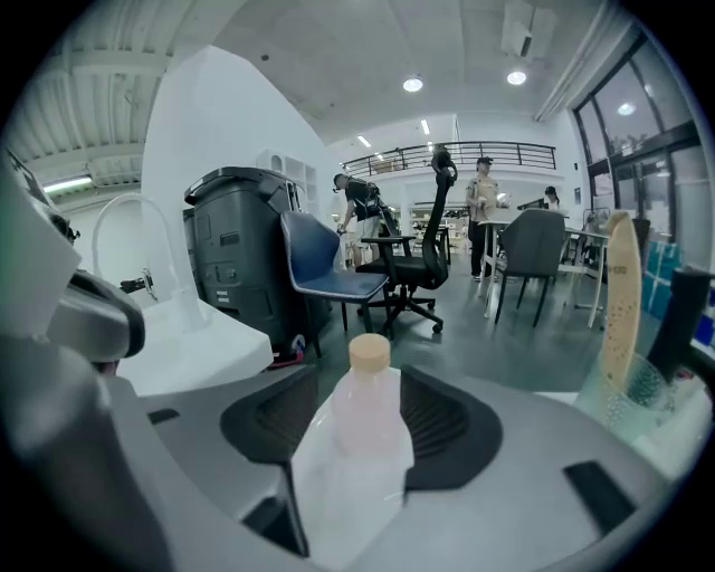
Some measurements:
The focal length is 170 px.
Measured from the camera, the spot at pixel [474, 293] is 1.645 m away.
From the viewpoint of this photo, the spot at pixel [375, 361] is 0.111 m away.
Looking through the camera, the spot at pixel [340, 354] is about 0.926 m away.
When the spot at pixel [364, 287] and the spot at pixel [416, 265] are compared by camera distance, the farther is the spot at pixel [416, 265].
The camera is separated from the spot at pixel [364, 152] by 4.979 m.
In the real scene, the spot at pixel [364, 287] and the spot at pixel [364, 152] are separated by 6.183 m, point to point.
